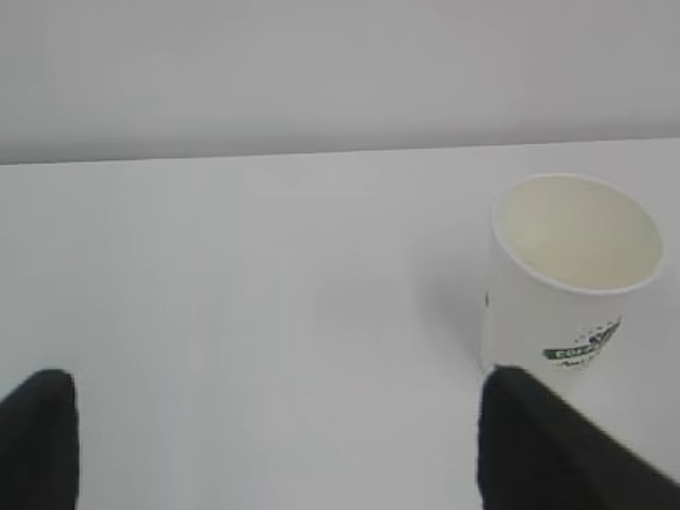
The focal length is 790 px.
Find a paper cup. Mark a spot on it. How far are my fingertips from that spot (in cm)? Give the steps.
Where the fingertips would meet: at (279, 428), depth ≈ 12.0 cm
Paper cup: at (578, 245), depth ≈ 46.0 cm
Ahead = object depth - fingertip depth = 46.0 - 12.0 = 34.0 cm
Right of the fingertips ≈ 17.8 cm
Down from the fingertips ≈ -1.6 cm
Distance = √(ahead² + right² + down²) = √(34.0² + 17.8² + (-1.6)²) = 38.4 cm
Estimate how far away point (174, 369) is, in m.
0.487
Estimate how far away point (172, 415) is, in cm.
46.3
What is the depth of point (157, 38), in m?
0.586
